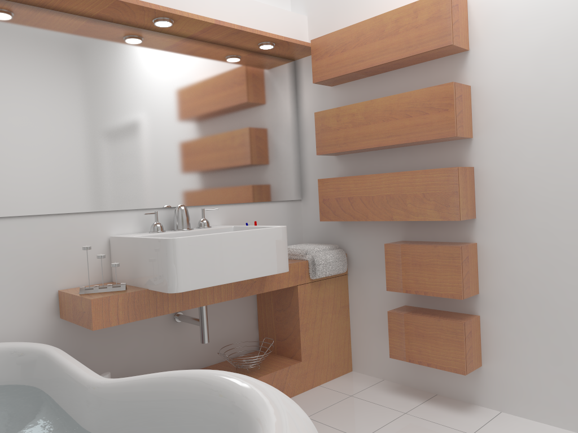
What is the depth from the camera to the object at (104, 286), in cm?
209.5
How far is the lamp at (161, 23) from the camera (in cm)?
237.1
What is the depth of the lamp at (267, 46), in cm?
281.5
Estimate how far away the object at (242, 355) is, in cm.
263.7
